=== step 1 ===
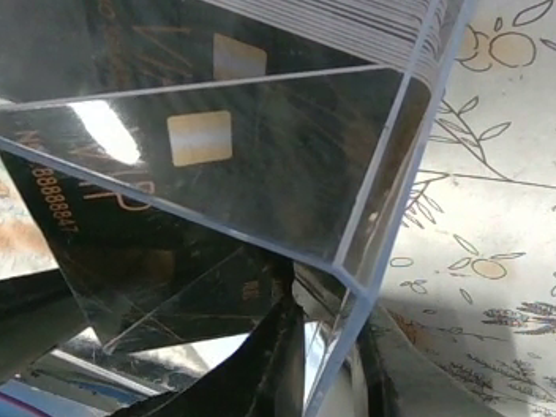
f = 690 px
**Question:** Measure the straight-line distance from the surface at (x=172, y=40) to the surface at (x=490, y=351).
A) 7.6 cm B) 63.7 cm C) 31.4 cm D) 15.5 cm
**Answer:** D

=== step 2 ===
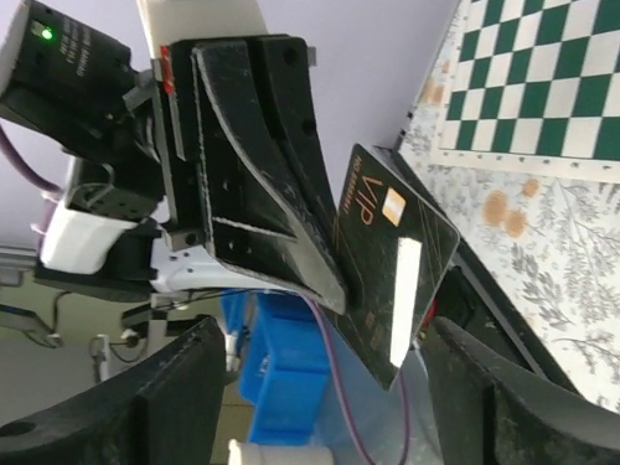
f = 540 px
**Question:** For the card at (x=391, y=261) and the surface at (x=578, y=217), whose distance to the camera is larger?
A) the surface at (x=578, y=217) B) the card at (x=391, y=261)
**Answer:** A

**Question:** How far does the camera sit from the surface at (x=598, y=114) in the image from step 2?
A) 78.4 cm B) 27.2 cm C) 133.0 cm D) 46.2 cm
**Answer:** D

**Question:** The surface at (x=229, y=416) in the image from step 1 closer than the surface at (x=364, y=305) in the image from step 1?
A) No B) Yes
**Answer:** B

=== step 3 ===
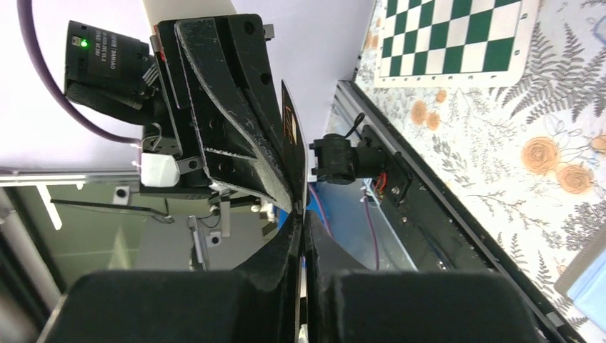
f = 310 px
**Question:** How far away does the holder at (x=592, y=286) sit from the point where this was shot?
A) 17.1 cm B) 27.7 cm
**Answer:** B

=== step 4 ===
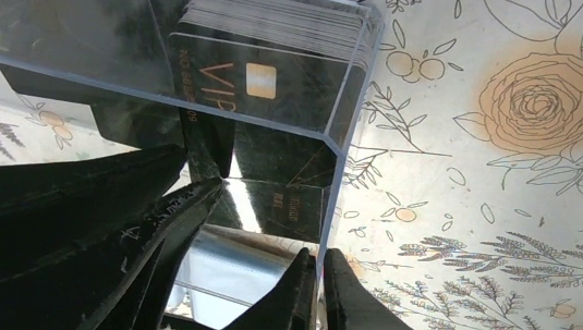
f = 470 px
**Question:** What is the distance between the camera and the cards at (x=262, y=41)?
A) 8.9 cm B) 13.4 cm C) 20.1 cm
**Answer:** B

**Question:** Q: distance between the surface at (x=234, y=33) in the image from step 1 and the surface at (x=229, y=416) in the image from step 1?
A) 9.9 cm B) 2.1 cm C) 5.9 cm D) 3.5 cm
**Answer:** C

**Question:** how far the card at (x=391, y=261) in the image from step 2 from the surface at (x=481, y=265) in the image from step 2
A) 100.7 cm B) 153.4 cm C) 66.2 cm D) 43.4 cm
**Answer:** D

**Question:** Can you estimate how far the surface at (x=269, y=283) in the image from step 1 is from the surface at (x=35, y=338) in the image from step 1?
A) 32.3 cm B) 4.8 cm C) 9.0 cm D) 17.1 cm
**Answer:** B

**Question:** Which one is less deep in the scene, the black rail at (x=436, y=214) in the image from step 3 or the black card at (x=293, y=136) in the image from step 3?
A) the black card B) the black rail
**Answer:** A

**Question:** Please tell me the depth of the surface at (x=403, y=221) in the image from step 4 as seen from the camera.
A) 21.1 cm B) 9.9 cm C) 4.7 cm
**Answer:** A

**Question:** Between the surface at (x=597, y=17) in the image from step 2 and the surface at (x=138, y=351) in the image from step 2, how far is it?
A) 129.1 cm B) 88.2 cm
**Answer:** B

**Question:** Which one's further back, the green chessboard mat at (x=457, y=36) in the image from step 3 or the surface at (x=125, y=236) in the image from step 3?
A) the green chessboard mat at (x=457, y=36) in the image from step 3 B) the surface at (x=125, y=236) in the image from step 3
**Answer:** B

